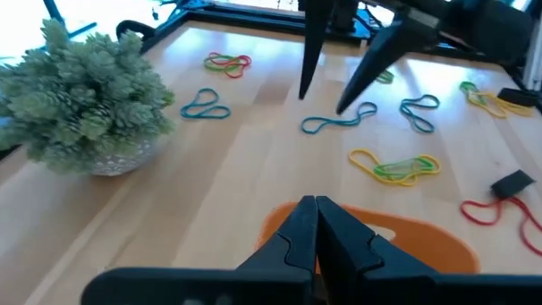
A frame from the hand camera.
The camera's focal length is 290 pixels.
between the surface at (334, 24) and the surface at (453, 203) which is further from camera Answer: the surface at (334, 24)
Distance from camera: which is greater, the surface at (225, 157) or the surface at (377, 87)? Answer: the surface at (377, 87)
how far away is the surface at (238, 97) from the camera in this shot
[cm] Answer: approximately 46.3 centimetres
